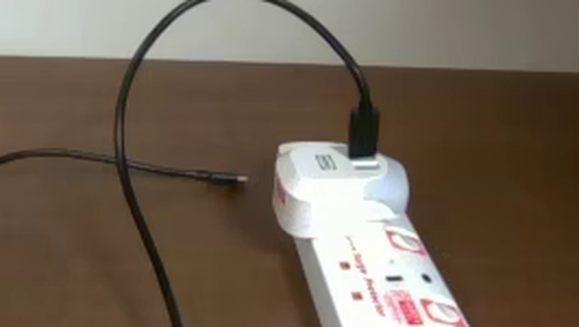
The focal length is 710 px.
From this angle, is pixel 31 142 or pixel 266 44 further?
pixel 266 44

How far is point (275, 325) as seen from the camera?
1.156 feet

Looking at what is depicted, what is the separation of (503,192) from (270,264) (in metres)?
0.19

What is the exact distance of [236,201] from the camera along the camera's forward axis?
0.45m

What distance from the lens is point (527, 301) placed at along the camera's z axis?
39.8 centimetres

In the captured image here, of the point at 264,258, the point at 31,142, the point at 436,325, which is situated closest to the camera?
the point at 436,325

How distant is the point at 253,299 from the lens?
368 mm

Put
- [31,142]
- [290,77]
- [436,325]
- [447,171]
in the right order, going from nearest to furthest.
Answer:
[436,325]
[31,142]
[447,171]
[290,77]

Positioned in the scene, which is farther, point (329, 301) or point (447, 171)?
point (447, 171)

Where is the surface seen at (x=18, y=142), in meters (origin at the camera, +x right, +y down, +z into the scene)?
(-0.185, -0.014, 0.468)

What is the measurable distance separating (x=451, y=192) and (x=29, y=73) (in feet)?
1.12

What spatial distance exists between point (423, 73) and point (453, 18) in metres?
0.06

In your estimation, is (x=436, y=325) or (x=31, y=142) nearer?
(x=436, y=325)

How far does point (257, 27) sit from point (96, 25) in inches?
5.50

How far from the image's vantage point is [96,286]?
359mm

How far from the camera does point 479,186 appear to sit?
1.639ft

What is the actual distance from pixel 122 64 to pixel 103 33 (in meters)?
0.03

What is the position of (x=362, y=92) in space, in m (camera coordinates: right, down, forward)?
(0.038, -0.038, 0.378)

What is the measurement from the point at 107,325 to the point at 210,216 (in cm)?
10.7

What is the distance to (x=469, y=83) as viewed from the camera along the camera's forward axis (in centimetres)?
66.0

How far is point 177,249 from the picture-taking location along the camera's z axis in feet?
1.29

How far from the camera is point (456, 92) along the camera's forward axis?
0.64m

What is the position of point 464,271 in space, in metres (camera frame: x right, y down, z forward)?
(0.099, 0.061, 0.414)
